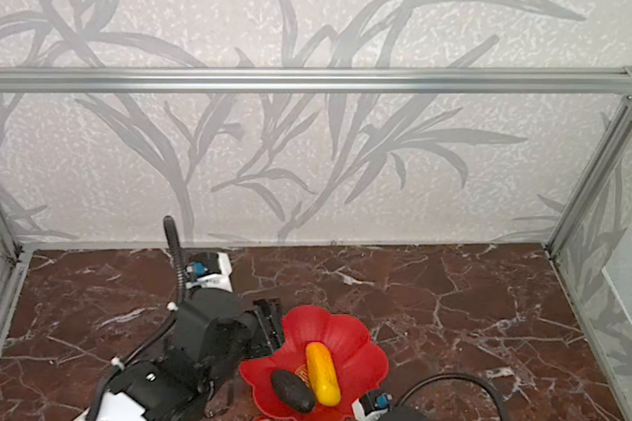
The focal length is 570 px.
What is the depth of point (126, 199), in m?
1.184
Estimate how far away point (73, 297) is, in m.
1.157
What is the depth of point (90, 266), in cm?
121.4
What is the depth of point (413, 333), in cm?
109.8
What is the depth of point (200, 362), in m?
0.594
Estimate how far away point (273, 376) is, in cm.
98.8
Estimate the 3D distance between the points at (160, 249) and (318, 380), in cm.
47.2
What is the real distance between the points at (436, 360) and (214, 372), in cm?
57.4
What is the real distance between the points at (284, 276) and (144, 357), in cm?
59.7
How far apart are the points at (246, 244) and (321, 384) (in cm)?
41.5
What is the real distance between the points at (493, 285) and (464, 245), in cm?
11.9
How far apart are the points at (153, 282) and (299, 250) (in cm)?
31.9
